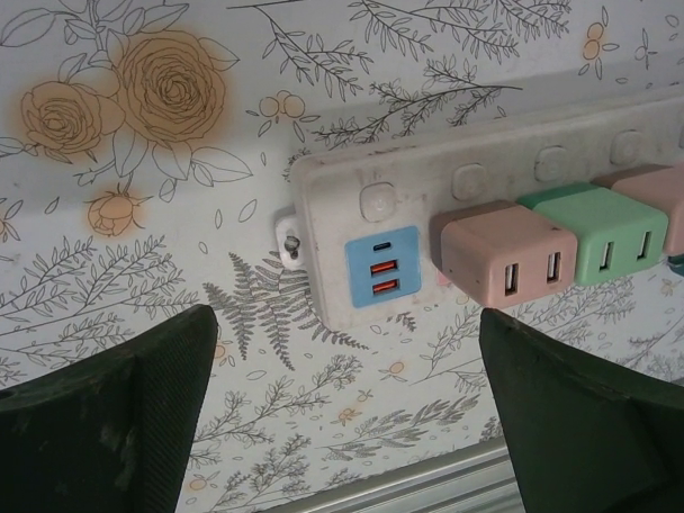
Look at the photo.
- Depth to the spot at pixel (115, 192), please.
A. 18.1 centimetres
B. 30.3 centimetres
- A. 18.1 centimetres
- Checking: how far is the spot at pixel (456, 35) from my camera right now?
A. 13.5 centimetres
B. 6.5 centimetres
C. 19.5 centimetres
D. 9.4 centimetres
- C. 19.5 centimetres
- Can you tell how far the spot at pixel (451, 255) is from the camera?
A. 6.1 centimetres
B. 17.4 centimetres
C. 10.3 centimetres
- B. 17.4 centimetres
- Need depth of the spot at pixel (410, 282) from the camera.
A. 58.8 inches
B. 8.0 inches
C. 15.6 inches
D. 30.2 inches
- B. 8.0 inches
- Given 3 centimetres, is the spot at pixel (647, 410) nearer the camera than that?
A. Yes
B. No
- B. No
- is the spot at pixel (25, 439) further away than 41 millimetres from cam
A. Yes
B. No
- A. Yes
